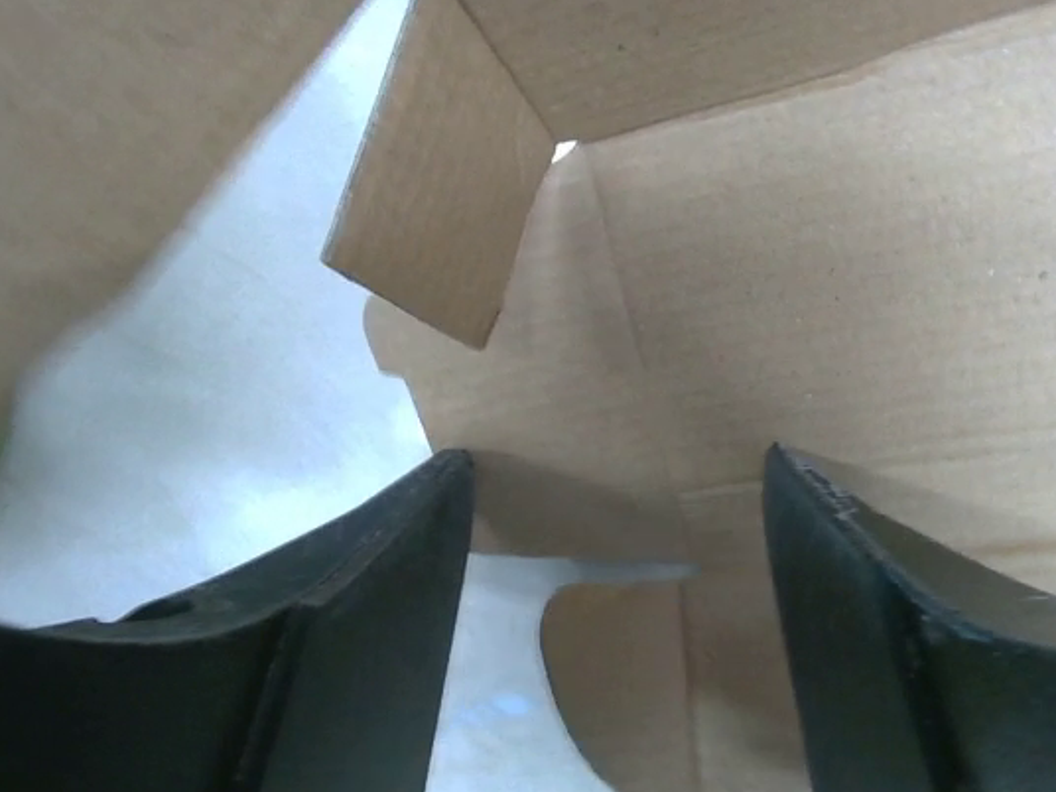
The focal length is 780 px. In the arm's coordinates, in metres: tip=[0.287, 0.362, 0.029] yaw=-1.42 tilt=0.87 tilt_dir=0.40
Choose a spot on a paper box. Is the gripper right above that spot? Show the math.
Paper box: pixel (889, 213)
Where the gripper would land: (633, 458)
Gap right in the picture ≈ 0.050 m
Gap up in the picture ≈ 0.047 m
Picture right, in the arm's axes = (cos(yaw), sin(yaw)) = (cos(-1.42), sin(-1.42)) = (0.150, -0.989)
Picture up, in the arm's axes = (-sin(yaw), cos(yaw)) = (0.989, 0.150)
Move = gap right * picture right + gap up * picture up = 0.050 * (0.150, -0.989) + 0.047 * (0.989, 0.150) = (0.054, -0.042) m
Goal = tip + move = (0.287, 0.362) + (0.054, -0.042) = (0.341, 0.320) m
Distance to move = sqrt(0.054^2 + (-0.042)^2) = 0.068 m
Lined up (within 0.02 m)? 0.068 >= 0.02, so no
